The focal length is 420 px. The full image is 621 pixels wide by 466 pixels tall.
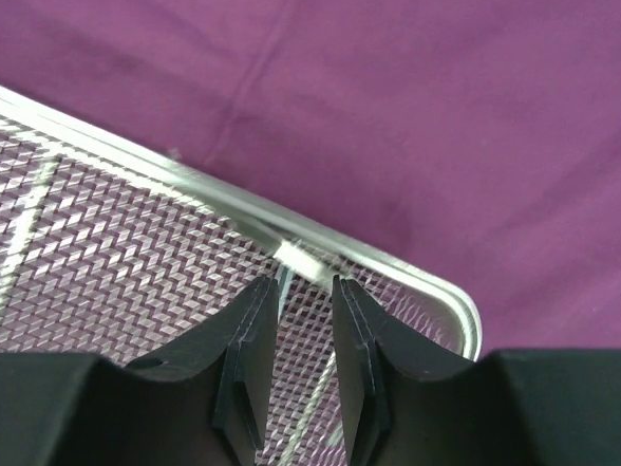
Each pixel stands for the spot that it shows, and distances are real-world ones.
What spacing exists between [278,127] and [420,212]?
0.08m

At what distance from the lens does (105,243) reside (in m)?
0.18

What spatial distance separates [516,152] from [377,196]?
0.247 feet

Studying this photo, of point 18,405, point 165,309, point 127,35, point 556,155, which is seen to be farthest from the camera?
point 556,155

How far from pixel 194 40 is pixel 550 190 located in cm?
18.7

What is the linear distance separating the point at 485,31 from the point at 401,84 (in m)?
0.05

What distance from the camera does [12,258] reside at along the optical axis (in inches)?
6.76

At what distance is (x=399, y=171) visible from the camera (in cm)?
19.7

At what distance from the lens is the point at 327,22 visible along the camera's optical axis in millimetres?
177

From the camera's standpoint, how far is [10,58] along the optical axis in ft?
0.52

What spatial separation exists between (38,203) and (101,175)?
0.092 ft

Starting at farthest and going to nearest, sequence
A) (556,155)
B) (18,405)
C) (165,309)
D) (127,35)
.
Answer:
(556,155) → (165,309) → (127,35) → (18,405)

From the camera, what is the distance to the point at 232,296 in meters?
0.19

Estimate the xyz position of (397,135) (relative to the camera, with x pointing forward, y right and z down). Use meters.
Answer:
(0.193, 0.040, -0.045)

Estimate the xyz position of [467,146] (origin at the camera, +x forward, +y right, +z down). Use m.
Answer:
(0.201, 0.076, -0.042)

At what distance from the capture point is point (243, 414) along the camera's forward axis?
0.255 feet

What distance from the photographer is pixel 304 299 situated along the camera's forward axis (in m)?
0.20

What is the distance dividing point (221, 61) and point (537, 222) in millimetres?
175

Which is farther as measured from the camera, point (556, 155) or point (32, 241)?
point (556, 155)

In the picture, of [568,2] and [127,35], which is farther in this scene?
[568,2]

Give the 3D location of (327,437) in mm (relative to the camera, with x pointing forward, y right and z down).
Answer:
(219, 9, 108)

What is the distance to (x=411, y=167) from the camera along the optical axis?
198 mm

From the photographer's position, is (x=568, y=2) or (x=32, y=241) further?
(x=568, y=2)
